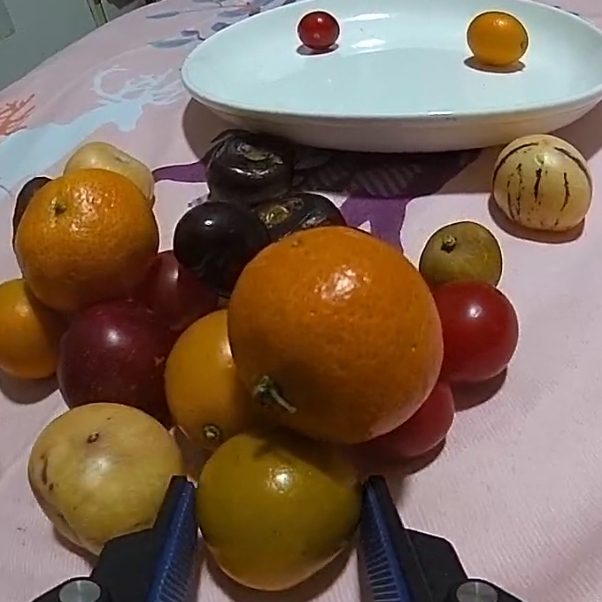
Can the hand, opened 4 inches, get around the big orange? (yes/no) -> yes
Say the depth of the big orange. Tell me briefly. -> Roughly 3.6 inches from the viewpoint.
